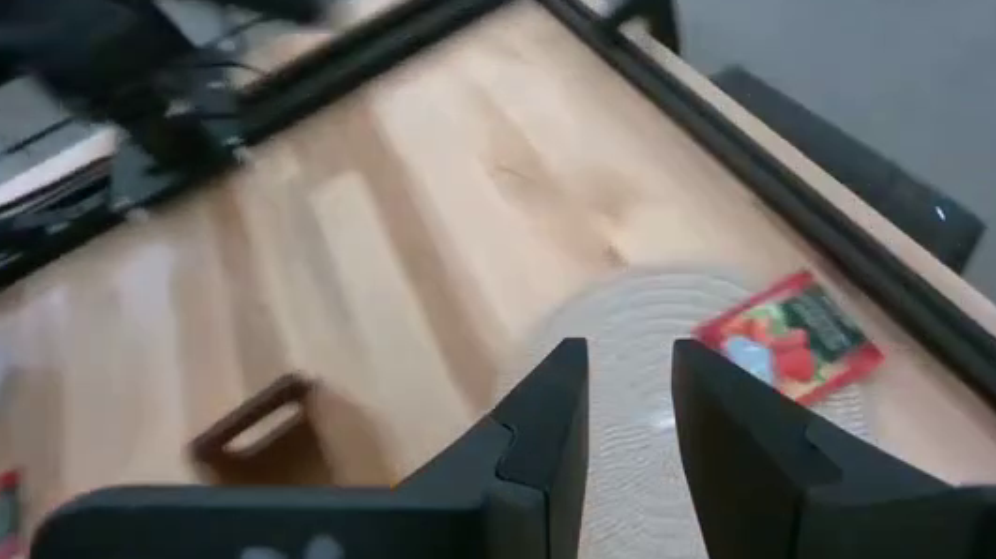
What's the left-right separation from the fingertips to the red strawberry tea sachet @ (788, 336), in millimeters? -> Probably 103 millimeters right.
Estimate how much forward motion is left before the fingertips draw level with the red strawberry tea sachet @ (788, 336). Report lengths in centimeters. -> It's 19 centimeters.
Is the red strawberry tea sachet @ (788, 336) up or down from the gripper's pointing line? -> You'd move down.
